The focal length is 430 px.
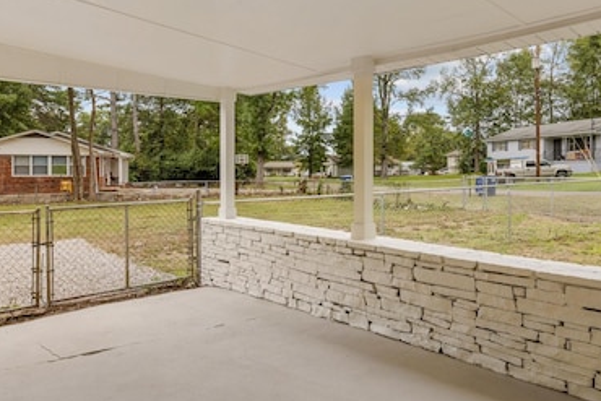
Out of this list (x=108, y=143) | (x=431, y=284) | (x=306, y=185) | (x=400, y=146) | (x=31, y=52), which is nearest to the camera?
(x=431, y=284)

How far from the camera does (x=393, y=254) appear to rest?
3.58 metres

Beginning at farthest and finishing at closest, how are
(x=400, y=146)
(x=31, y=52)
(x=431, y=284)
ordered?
(x=400, y=146) → (x=31, y=52) → (x=431, y=284)

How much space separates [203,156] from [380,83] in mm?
8410

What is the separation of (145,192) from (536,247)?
10937mm

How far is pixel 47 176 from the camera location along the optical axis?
1405cm

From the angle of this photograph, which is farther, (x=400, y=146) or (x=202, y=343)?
(x=400, y=146)

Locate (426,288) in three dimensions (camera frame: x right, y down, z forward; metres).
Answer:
(0.99, 0.68, 3.37)

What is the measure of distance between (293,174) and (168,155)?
5167mm

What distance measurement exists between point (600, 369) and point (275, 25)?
3052 millimetres

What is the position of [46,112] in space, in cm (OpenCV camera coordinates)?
(-904, -317, 1586)

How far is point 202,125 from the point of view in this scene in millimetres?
17865

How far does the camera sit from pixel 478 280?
304cm

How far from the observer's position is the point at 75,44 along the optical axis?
374 centimetres

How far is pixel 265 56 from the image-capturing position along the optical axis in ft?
13.1

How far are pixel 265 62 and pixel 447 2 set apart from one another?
2.05 m

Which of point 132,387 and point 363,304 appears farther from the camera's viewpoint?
point 363,304

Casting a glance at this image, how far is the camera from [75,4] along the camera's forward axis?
2.81m

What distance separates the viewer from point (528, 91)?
530 centimetres

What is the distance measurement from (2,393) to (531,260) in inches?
142

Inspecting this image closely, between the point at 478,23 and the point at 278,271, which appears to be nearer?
the point at 478,23

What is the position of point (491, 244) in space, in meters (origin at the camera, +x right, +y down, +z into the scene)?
(2.72, 0.61, 6.07)

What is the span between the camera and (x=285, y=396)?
2.68 metres
